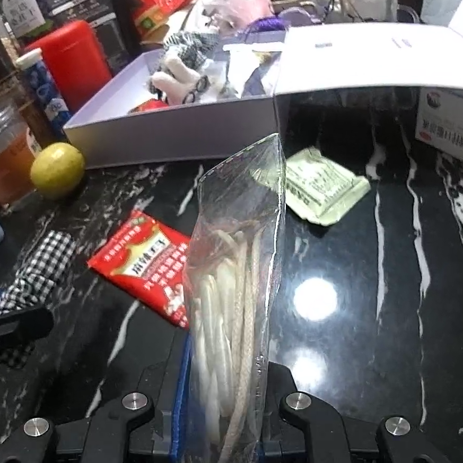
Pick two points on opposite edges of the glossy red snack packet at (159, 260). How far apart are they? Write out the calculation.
True size ~ 5.5 cm
Endpoints: (135, 297), (179, 232)
Size in pixels = sqrt((179 - 135)**2 + (297 - 232)**2) = 78 px
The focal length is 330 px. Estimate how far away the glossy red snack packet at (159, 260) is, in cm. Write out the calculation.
Depth = focal length * true size / size in pixels = 330 * 5.5 / 78 = 23.3 cm
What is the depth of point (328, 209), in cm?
21.7
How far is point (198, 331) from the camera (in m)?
0.099
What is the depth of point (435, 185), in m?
0.213
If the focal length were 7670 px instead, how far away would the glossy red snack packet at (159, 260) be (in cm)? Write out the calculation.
Depth = focal length * true size / size in pixels = 7670 * 5.5 / 78 = 540.8 cm
